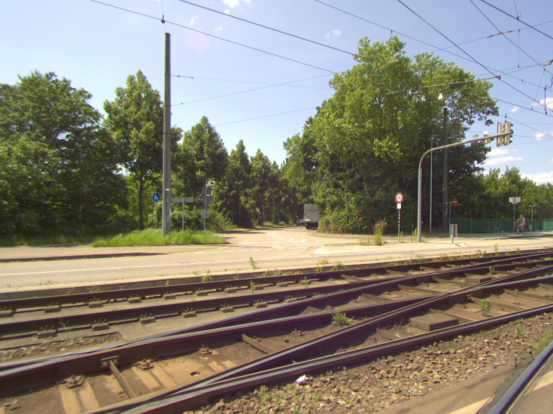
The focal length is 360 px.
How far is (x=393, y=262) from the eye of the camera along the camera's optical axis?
35.2 feet

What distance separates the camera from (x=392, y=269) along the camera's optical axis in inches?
404

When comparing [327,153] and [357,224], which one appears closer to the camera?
[357,224]

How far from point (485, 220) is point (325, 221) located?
15.6m

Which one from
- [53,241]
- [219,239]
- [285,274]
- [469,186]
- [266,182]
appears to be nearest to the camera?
[285,274]

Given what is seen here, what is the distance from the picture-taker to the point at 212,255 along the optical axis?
43.3ft

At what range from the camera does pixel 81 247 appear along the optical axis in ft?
47.6

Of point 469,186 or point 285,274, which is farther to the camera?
point 469,186

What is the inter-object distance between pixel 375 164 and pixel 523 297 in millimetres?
29147

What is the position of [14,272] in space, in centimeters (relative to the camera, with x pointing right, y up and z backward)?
(-669, -162, -934)

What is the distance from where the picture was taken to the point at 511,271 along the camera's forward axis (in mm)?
9339

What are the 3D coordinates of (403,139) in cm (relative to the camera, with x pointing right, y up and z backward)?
(1140, 584, -3231)

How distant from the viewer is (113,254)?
1352cm

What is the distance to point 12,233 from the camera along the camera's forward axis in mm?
18384

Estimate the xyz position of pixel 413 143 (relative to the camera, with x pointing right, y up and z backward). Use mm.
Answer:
(13833, 6175, -36288)

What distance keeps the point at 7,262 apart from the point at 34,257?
1.20 metres

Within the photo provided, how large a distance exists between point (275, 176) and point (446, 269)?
175 feet

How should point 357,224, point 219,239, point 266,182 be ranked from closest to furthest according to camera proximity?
point 219,239
point 357,224
point 266,182

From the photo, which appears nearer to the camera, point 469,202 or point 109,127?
point 109,127

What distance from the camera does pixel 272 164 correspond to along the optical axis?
7382 centimetres

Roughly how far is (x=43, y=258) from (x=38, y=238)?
324 inches

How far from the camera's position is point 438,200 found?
114ft

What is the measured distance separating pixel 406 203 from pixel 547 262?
22.4m
